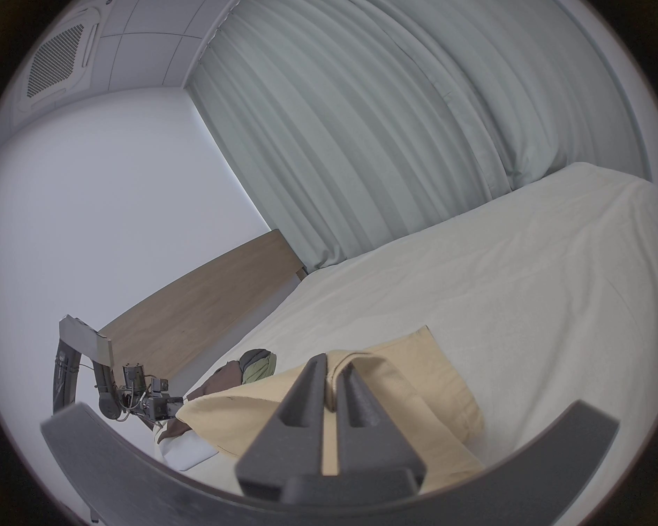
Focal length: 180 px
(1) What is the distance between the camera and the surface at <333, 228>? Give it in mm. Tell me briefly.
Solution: 1249 millimetres from the camera.
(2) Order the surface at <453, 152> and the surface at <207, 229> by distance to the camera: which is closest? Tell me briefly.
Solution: The surface at <453, 152> is in front.
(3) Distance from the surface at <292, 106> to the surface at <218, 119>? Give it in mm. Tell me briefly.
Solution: 807 millimetres or so.
